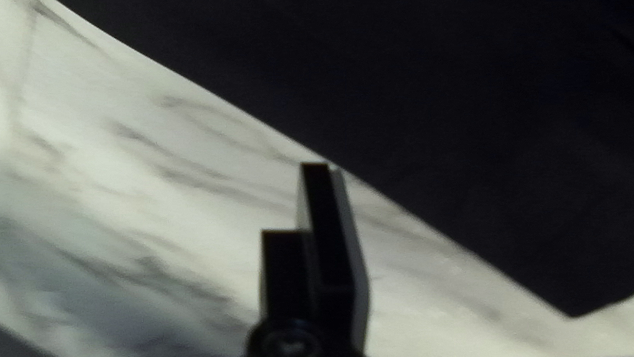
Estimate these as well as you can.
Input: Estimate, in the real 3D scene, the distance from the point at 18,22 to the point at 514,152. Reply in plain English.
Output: Somewhere around 18.9cm.
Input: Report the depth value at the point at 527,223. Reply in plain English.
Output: Depth: 24.1cm.
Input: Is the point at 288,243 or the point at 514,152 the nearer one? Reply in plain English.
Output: The point at 288,243 is closest.
